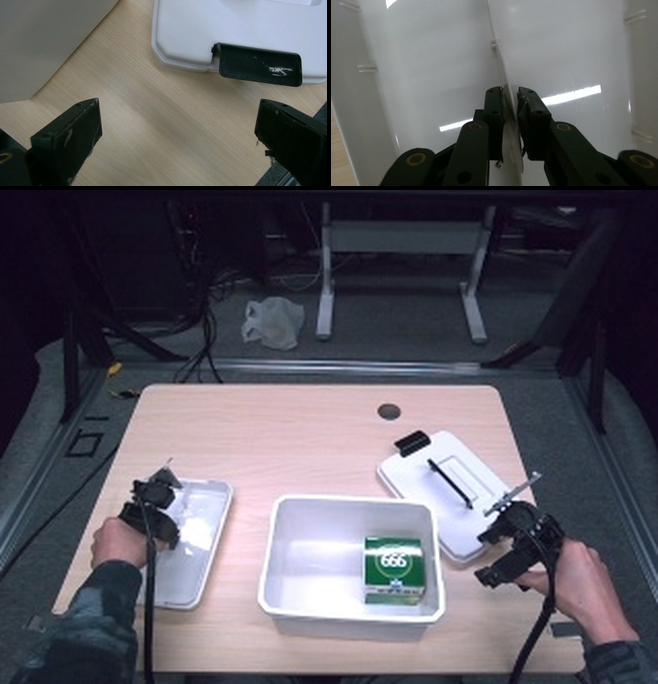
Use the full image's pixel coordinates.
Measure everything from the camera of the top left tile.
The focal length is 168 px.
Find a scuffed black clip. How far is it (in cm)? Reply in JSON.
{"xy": [260, 69], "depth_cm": 13.1}
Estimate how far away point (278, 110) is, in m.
0.077
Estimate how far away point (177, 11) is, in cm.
14.6
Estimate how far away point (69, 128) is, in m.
0.063
